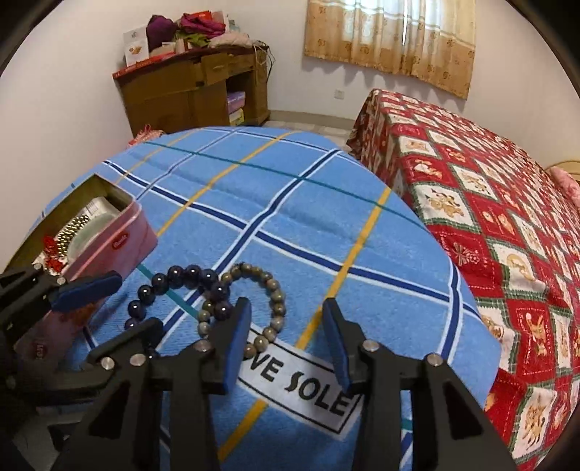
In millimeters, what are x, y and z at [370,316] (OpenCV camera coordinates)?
(52, 41, 120)

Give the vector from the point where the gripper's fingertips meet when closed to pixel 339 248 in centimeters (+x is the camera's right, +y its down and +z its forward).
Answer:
(3.9, -3.6, 2.7)

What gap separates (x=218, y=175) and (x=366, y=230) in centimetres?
16.1

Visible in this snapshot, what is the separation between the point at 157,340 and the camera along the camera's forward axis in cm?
11.7

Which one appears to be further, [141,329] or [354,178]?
[354,178]

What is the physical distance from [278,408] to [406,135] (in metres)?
0.508

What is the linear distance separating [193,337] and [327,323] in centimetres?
8.3

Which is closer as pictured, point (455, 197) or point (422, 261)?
point (422, 261)

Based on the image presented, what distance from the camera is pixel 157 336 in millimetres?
115

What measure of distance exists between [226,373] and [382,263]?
121 mm

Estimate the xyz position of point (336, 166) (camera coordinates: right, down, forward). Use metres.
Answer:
(0.058, -0.088, 0.227)

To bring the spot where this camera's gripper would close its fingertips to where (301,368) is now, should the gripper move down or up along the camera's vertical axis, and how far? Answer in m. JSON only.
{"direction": "down", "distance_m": 0.031}

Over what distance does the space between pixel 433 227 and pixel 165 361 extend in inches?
10.46

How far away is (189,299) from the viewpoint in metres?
0.142

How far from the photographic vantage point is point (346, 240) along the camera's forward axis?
160mm

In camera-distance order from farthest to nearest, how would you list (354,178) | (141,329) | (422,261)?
(354,178) → (422,261) → (141,329)

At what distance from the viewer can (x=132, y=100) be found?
2.853 feet

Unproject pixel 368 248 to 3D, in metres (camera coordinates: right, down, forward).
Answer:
(0.062, 0.001, 0.152)

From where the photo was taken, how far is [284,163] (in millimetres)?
233

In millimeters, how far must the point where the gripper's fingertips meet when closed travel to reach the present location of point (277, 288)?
15

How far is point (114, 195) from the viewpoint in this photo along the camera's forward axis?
0.647 ft

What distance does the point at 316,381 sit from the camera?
10.5cm

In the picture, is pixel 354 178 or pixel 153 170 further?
pixel 153 170

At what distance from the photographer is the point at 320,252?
157 millimetres

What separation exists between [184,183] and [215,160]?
0.166 ft

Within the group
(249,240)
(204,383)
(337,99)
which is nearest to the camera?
(204,383)

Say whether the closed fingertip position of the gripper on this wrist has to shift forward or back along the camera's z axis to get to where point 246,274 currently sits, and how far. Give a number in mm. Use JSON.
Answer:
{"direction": "forward", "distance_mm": 20}
